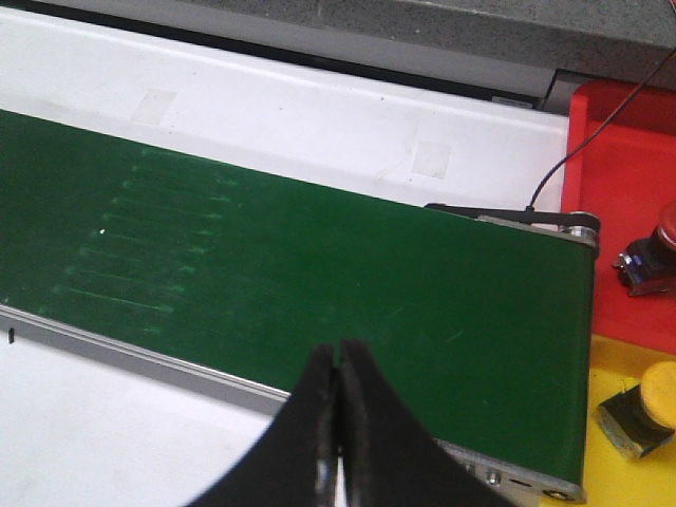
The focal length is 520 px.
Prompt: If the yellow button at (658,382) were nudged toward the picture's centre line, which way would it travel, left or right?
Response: Left.

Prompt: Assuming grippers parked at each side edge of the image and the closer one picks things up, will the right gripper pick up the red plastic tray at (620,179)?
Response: Yes.

